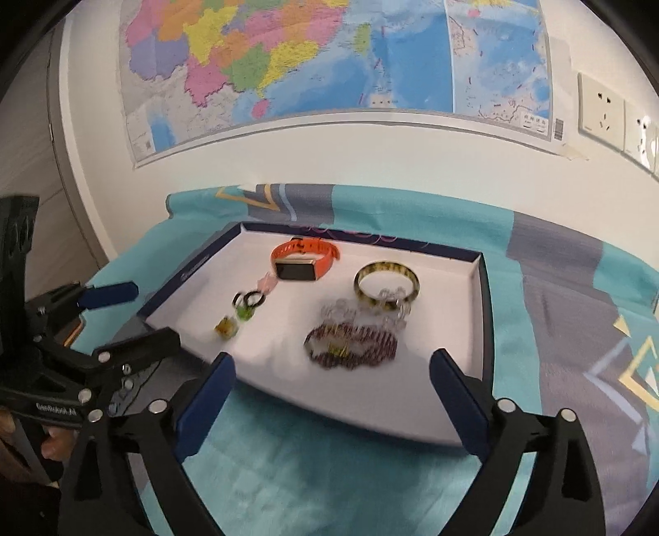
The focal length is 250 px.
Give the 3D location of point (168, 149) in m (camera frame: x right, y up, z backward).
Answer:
(-0.372, 0.312, -0.428)

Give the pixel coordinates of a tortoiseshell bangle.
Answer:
(387, 285)

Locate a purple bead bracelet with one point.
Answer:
(354, 344)

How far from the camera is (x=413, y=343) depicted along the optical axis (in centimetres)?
18.6

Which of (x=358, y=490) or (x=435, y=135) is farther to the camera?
(x=435, y=135)

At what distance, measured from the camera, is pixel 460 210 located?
0.934 ft

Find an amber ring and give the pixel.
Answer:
(225, 328)

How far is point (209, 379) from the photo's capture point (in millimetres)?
85

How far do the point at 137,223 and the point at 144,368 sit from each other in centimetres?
88.0

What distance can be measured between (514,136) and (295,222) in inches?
13.72

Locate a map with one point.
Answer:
(309, 62)

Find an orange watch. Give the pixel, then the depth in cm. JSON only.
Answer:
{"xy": [305, 260], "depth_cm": 24.2}

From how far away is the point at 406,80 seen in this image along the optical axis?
221 millimetres

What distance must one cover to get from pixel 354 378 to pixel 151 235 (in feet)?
1.620

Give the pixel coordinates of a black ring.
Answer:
(249,299)

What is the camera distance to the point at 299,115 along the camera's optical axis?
0.992 ft

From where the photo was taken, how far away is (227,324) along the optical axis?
0.208 metres

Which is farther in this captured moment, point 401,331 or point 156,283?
point 156,283

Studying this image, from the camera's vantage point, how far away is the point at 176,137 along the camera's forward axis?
1.313 ft

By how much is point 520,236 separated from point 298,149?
33.9 centimetres

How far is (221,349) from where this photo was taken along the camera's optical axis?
19.8cm

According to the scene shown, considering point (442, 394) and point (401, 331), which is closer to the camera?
point (442, 394)

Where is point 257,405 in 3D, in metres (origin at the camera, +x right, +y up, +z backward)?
(-0.052, -0.085, -0.159)
